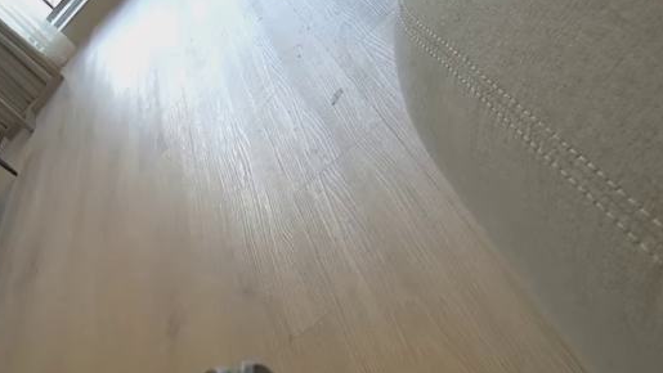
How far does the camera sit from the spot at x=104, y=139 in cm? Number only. 190
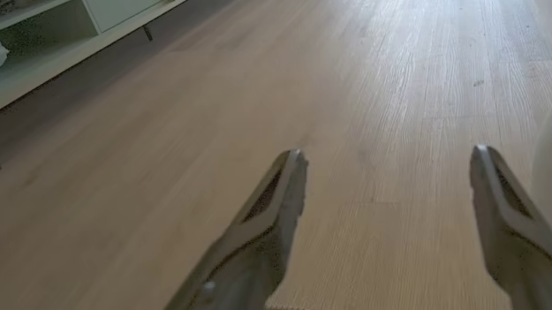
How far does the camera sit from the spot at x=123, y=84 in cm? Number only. 164
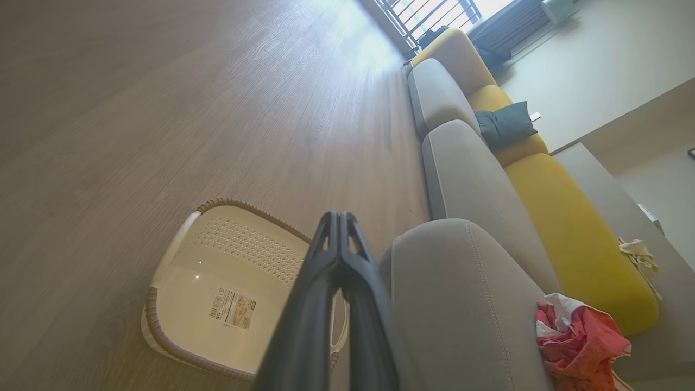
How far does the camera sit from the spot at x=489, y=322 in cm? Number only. 48
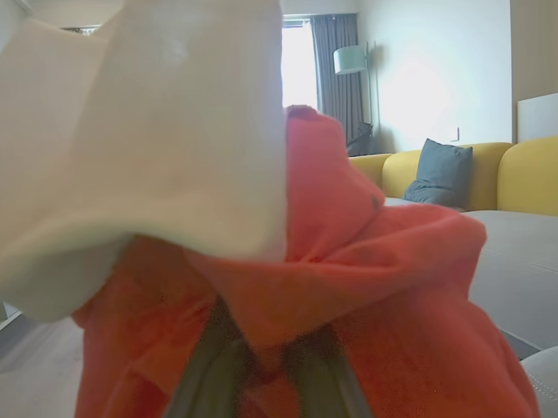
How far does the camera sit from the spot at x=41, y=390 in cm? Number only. 121
